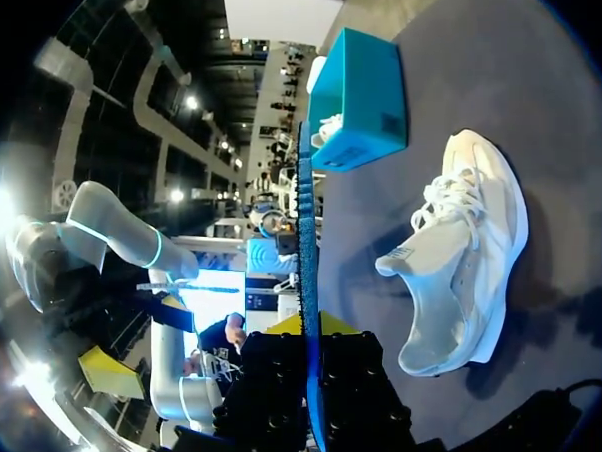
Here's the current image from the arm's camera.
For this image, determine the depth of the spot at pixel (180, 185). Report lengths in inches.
About 256.5 inches.

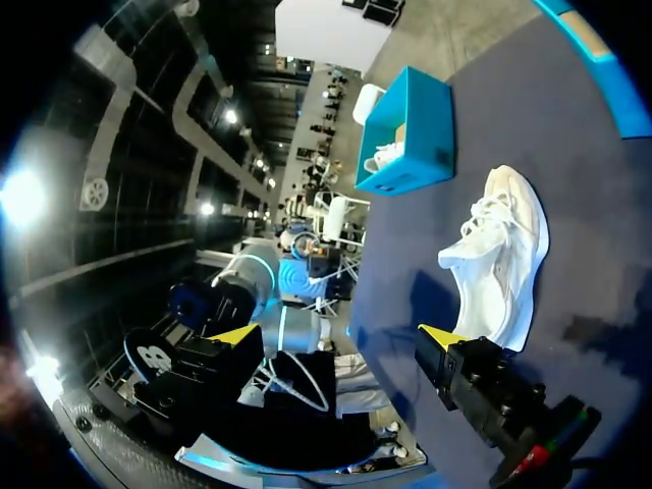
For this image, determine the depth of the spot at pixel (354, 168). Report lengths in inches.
About 179.1 inches.

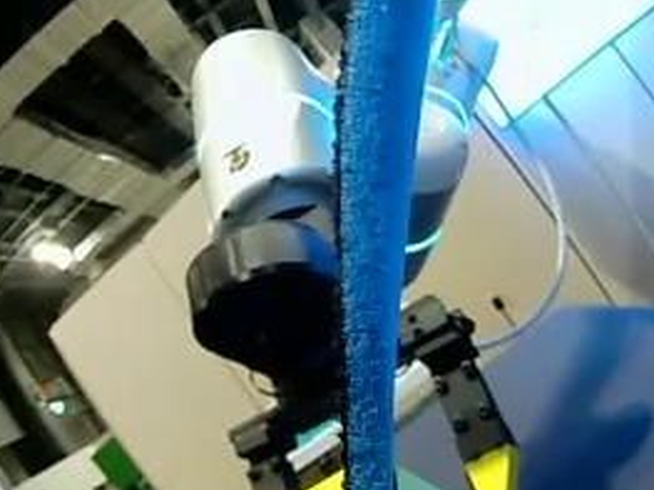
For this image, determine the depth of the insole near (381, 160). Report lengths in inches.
About 2.2 inches.

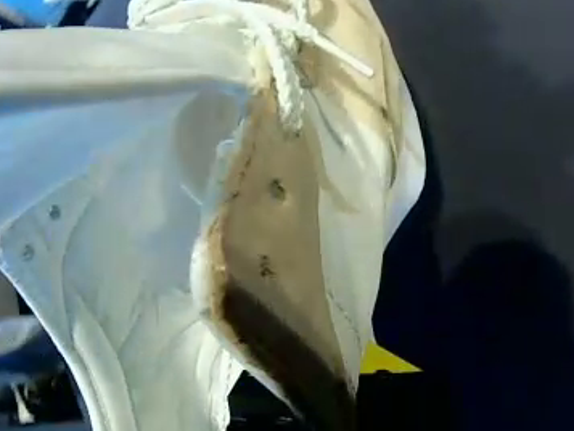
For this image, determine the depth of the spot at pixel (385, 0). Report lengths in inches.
About 8.4 inches.

